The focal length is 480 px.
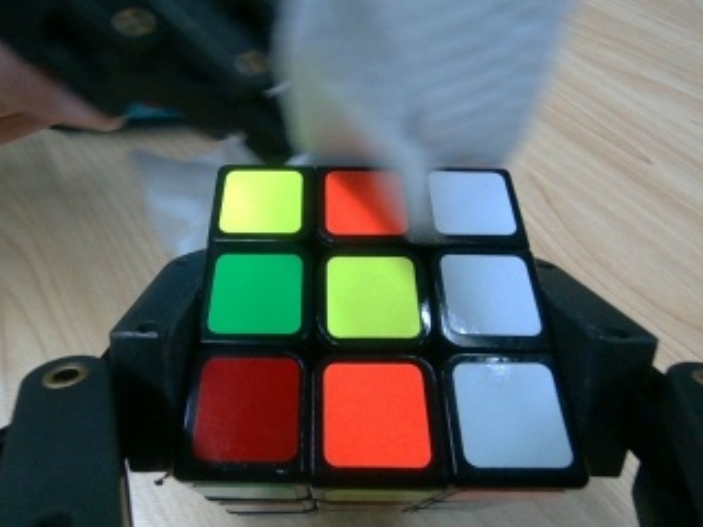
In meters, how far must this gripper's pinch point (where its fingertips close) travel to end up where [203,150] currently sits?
0.150

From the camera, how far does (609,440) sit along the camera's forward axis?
0.071 meters

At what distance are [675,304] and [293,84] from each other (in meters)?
0.179

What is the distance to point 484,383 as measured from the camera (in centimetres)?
6.4

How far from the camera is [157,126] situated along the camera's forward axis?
0.237 meters

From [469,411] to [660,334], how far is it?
161mm

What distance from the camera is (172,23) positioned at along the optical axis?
80 millimetres

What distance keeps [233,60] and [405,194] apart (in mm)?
39

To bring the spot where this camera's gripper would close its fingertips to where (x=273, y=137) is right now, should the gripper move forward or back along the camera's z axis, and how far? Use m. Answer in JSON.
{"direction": "back", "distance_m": 0.019}

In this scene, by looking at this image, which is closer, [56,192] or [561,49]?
[56,192]

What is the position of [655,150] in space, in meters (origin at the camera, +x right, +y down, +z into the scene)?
(0.151, -0.056, 0.251)

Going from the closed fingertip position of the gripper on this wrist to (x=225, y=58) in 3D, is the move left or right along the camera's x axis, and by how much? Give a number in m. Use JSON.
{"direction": "left", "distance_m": 0.021}

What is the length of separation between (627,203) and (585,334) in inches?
7.40

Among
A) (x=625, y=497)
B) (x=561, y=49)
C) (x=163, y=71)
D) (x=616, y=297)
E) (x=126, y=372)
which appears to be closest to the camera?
(x=126, y=372)

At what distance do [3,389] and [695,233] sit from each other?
28.1 centimetres

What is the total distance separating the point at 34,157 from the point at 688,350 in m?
0.291

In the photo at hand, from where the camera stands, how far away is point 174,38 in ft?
0.266

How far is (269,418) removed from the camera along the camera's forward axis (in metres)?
0.060

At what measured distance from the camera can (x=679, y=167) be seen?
9.63 inches

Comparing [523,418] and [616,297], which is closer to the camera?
[523,418]

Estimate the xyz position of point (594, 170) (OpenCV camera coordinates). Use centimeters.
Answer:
(11.6, -4.5, 23.9)

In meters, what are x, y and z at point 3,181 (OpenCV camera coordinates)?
(-0.162, -0.039, 0.208)

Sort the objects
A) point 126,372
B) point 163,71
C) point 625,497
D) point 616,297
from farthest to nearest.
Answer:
point 616,297 > point 625,497 > point 163,71 > point 126,372

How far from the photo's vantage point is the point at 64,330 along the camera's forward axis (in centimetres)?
16.8

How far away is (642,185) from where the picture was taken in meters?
0.235

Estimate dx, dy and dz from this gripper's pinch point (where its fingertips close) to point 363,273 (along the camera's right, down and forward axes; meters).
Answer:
(0.003, -0.005, -0.035)

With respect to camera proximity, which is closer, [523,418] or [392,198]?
[523,418]
